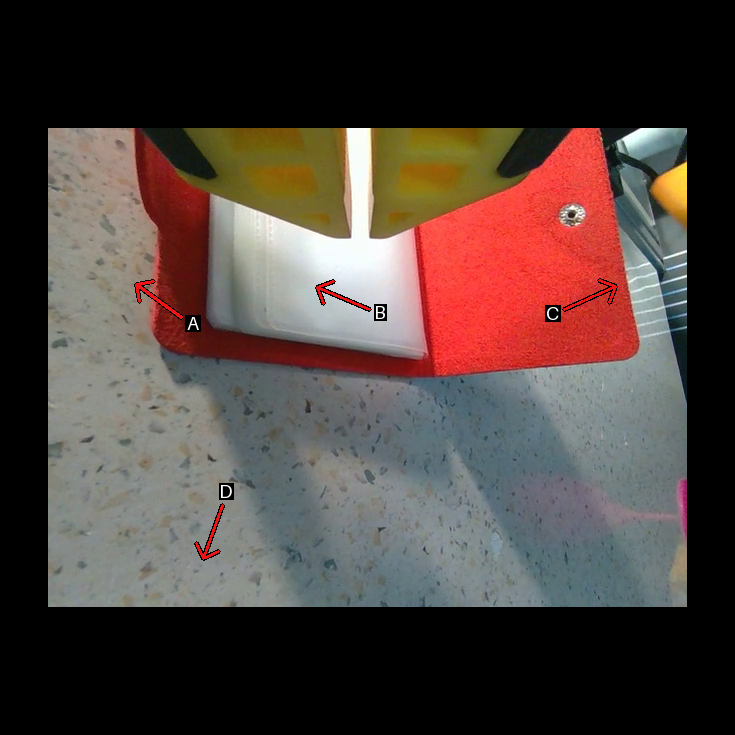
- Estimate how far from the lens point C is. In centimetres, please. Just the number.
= 12
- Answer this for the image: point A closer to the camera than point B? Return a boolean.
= true
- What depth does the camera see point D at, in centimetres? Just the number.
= 8
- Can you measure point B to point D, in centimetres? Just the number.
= 7
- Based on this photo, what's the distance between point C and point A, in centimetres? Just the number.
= 13
